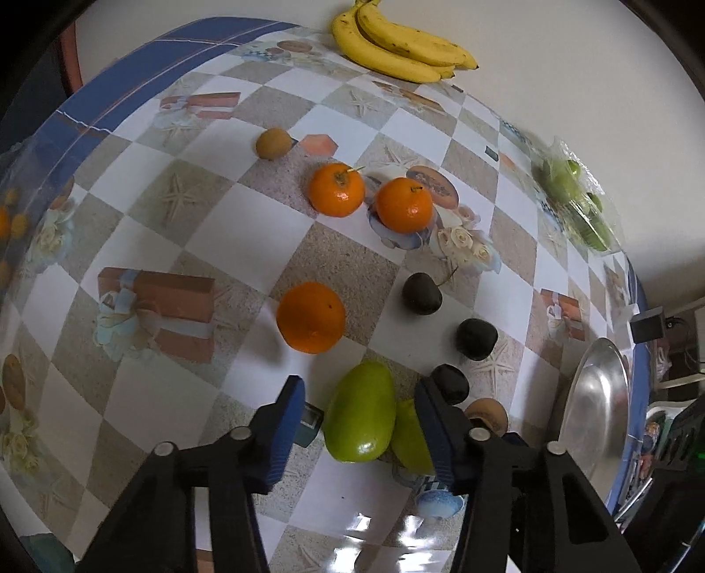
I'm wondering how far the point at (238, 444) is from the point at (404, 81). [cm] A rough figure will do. Around 41 centimeters.
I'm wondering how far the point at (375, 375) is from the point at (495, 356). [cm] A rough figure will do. Around 12 centimeters.
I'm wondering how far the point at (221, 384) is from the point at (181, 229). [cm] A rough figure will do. Around 10 centimeters.
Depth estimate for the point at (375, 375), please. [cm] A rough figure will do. The point at (375, 375) sits about 13 centimeters away.
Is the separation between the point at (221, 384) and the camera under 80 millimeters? No.
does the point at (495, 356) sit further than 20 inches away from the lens No.
